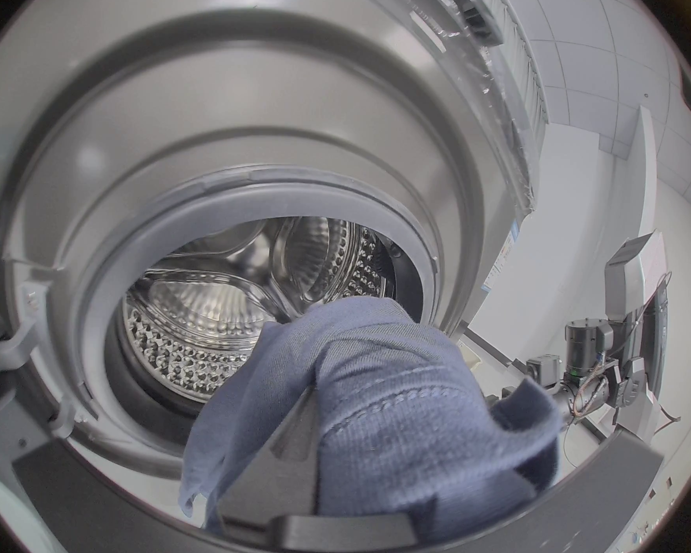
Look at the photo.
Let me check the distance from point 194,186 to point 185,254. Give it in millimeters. 334 mm
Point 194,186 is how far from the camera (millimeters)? 64 mm
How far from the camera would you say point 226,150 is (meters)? 0.068 m
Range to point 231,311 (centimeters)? 40.3 cm
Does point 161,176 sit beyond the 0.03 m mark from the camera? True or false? True
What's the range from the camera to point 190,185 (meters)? 0.064 m
